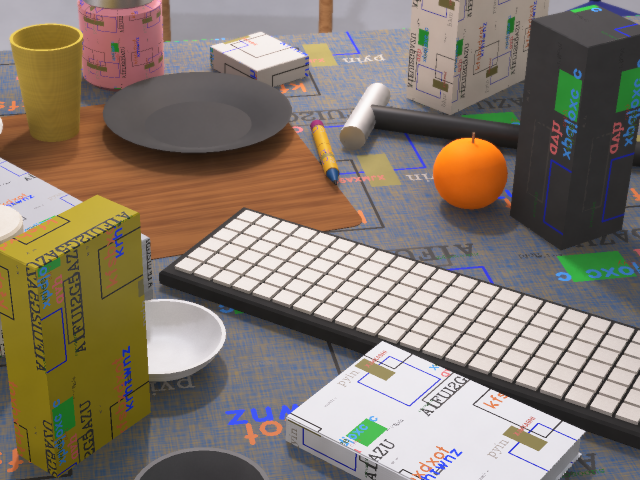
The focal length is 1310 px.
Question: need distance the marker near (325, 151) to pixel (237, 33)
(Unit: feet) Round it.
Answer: 7 ft

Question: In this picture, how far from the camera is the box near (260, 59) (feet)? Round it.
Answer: 5 ft

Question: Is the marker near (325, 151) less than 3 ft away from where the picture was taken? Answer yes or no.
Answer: no

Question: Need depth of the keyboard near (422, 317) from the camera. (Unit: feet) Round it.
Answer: 3 ft

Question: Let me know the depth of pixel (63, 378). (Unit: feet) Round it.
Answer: 3 ft

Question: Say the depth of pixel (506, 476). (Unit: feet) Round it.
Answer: 3 ft

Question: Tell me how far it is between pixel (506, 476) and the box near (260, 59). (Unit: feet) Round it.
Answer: 2 ft

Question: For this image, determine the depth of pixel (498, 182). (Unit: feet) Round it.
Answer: 4 ft

